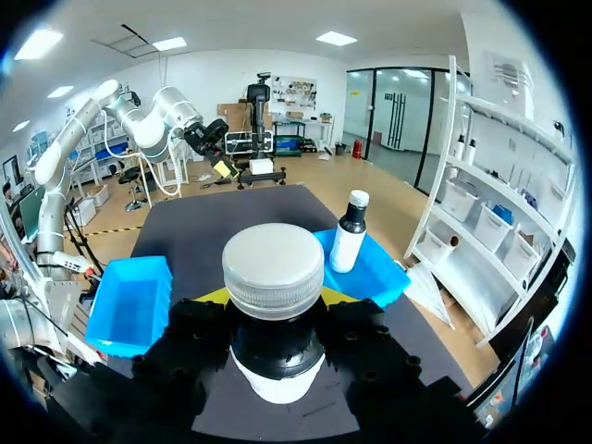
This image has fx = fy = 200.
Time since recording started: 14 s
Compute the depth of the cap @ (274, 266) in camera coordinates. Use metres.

0.08 m.

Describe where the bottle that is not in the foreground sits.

It is in the blue bin on the right side of the table.

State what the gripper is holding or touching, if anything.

The gripper is holding a dark bottle with a white cap.

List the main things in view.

Bottles, blue bins, robot arm, table, white shelves

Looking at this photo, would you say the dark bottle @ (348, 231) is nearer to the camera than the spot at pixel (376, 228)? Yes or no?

Yes.

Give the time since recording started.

14 s

